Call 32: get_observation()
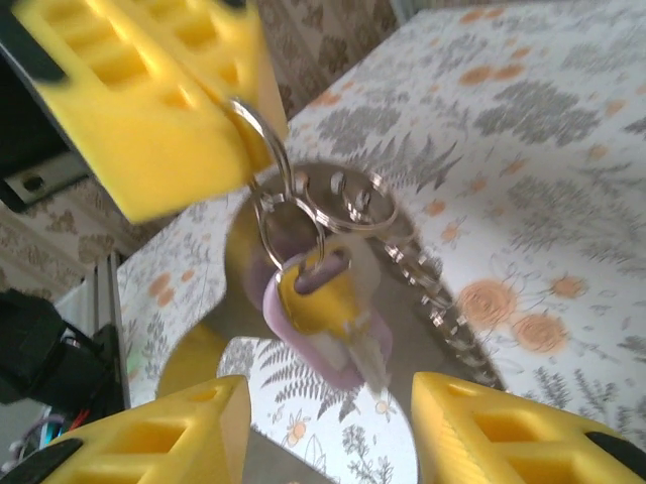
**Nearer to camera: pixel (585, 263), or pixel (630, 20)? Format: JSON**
{"result": "pixel (585, 263)"}

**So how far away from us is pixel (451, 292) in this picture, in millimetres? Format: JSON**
{"result_mm": 305}

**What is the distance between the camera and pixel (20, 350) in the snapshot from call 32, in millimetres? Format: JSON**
{"result_mm": 363}

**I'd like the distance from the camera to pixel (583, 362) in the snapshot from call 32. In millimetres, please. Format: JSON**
{"result_mm": 229}

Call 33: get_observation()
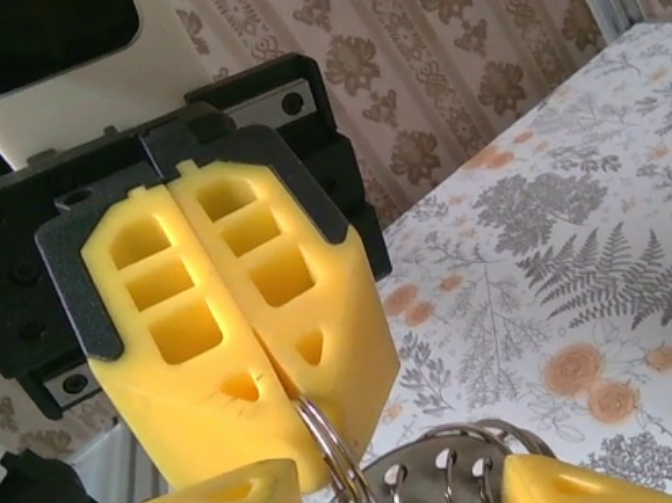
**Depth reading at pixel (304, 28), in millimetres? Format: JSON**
{"result_mm": 713}

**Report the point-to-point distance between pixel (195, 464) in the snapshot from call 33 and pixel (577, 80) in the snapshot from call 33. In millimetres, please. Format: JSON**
{"result_mm": 710}

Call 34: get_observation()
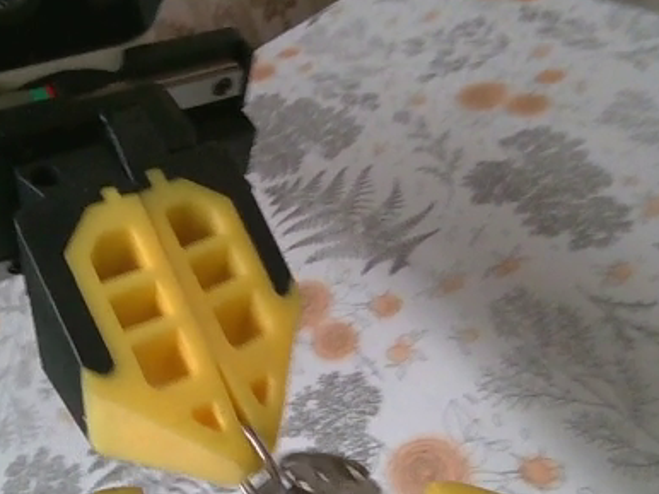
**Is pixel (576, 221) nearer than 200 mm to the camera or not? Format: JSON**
{"result": false}

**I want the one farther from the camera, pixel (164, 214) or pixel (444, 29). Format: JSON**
{"result": "pixel (444, 29)"}

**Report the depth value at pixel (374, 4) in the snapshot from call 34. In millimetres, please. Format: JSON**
{"result_mm": 729}

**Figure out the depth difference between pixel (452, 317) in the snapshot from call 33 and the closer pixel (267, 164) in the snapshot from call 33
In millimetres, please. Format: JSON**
{"result_mm": 385}

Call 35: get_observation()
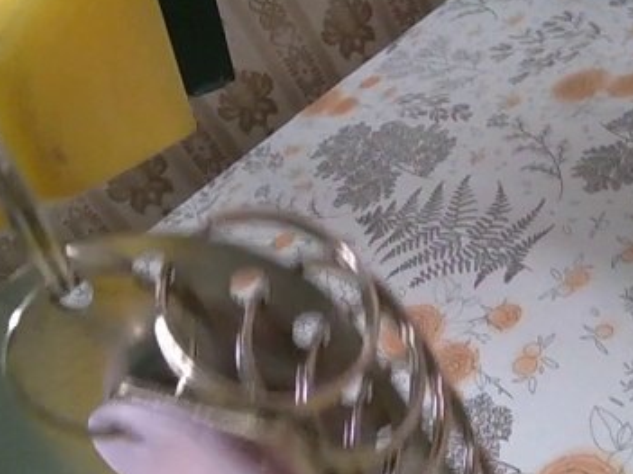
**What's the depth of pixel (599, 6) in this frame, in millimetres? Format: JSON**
{"result_mm": 582}

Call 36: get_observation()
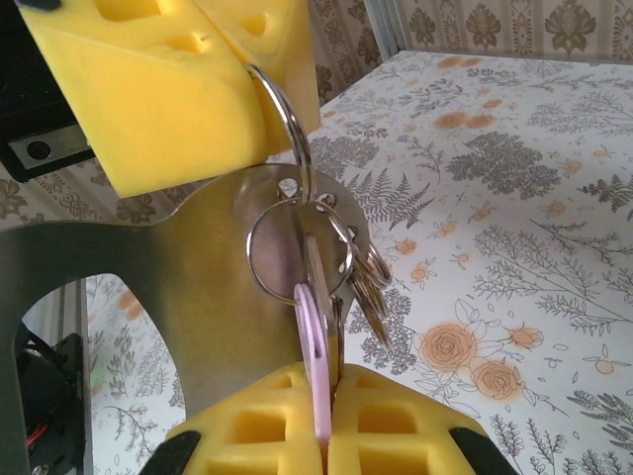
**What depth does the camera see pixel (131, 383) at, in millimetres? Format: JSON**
{"result_mm": 412}

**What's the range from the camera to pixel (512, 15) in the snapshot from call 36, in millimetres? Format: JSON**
{"result_mm": 566}

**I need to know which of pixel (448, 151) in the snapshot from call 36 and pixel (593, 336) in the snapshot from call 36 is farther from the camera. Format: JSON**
{"result": "pixel (448, 151) in the snapshot from call 36"}

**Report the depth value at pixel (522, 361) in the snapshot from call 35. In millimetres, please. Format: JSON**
{"result_mm": 348}

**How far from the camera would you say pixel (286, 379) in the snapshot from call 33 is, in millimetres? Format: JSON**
{"result_mm": 104}

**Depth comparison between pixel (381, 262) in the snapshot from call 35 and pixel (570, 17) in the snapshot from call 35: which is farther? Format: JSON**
{"result": "pixel (570, 17) in the snapshot from call 35"}

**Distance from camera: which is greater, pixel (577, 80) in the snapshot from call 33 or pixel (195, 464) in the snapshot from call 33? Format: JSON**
{"result": "pixel (577, 80) in the snapshot from call 33"}

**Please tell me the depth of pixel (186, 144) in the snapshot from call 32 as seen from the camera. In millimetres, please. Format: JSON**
{"result_mm": 77}

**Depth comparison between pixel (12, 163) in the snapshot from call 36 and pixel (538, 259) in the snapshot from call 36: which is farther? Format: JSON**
{"result": "pixel (538, 259) in the snapshot from call 36"}

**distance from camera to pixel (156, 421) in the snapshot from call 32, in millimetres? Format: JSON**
{"result_mm": 71}

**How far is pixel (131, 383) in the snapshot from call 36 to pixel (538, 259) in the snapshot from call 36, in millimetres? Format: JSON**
{"result_mm": 418}

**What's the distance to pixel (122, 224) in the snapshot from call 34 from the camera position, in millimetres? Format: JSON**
{"result_mm": 135}

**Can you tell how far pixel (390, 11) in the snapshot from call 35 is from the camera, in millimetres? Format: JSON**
{"result_mm": 816}

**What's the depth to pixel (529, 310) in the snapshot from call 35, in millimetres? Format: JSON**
{"result_mm": 371}

